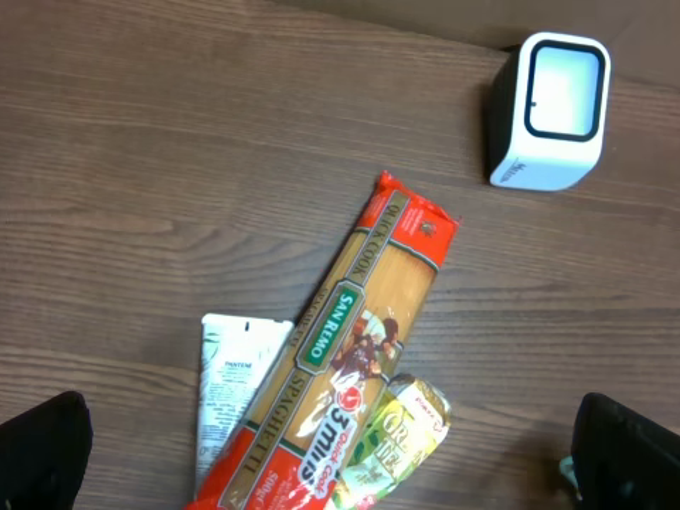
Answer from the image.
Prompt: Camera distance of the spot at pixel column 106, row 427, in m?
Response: approx. 0.349 m

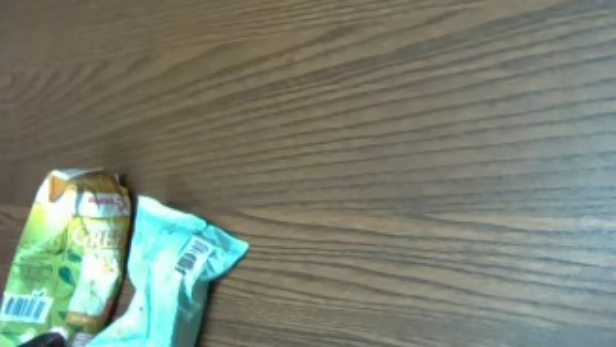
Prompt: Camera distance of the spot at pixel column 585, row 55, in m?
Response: approx. 0.304 m

